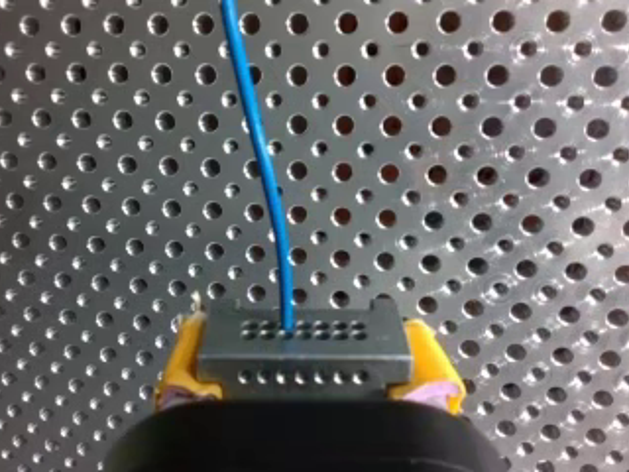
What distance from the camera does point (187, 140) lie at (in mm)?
268

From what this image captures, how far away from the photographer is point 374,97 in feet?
0.835

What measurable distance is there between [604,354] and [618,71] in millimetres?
123

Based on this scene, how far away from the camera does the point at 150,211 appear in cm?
27.9

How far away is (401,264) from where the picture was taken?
269 millimetres

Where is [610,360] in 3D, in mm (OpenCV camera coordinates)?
(133, 56, 270)

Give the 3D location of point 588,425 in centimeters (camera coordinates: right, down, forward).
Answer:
(12.7, 8.8, 27.8)

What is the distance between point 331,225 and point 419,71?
75 millimetres

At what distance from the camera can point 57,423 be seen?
32.3cm

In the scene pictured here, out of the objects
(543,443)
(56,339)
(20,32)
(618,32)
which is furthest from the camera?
(56,339)

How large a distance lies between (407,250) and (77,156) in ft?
0.523

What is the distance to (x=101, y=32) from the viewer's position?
258mm

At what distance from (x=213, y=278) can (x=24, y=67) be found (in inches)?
5.04

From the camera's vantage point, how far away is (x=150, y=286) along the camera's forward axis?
29.0 cm

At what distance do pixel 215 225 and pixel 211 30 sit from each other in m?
0.085

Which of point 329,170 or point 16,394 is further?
point 16,394

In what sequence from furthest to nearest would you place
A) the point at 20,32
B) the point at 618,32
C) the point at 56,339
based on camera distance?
the point at 56,339 → the point at 20,32 → the point at 618,32

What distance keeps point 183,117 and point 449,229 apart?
0.418 feet

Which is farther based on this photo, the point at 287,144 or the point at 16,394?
the point at 16,394

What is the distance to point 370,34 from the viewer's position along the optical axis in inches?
9.57

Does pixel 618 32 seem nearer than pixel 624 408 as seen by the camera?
Yes

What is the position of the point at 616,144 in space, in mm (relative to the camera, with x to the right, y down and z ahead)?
(120, -36, 242)

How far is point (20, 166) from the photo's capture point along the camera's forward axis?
11.08 inches
